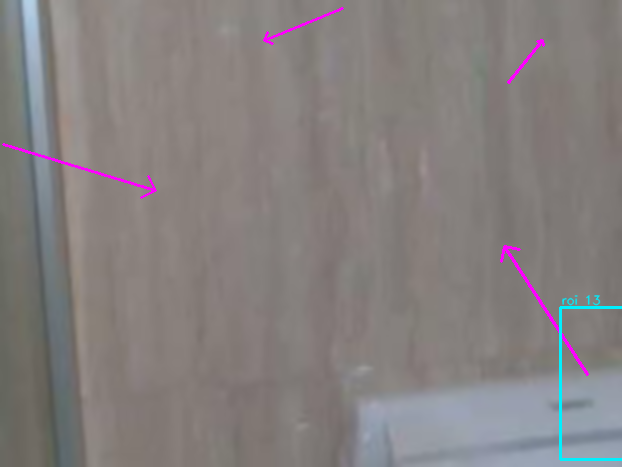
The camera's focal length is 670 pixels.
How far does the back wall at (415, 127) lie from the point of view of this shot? About 94 cm.
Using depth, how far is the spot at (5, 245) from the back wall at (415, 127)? About 56 cm.
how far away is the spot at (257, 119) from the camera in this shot About 93 cm.
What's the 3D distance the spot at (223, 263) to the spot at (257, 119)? About 16 cm.
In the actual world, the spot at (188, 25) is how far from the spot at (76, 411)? About 43 cm.
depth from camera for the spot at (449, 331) About 93 cm.
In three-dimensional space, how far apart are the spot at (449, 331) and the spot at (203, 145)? About 39 cm.
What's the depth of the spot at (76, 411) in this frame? About 87 cm.
